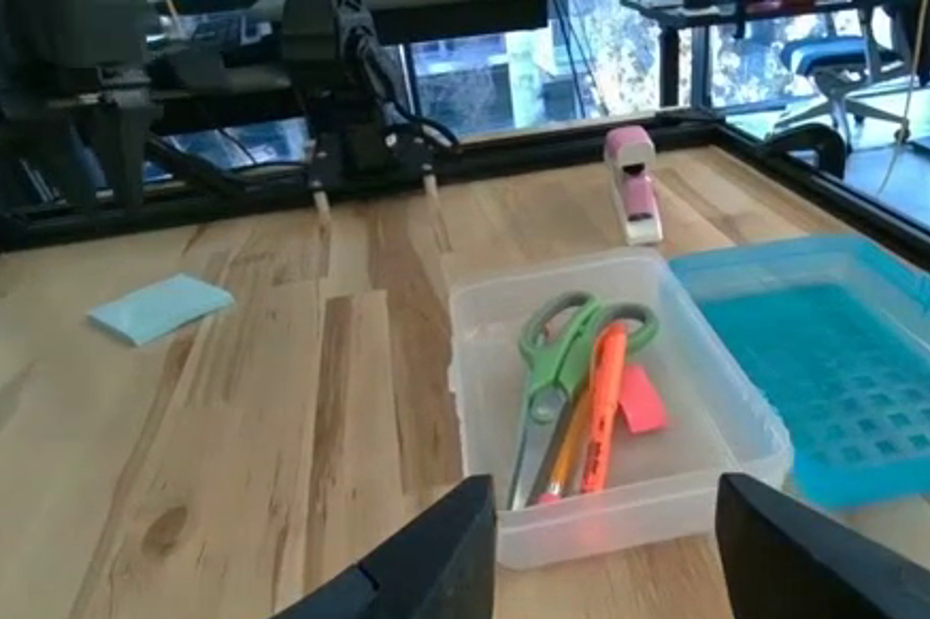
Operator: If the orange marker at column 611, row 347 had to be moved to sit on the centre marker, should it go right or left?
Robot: left
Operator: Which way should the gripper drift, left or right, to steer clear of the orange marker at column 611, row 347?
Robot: left
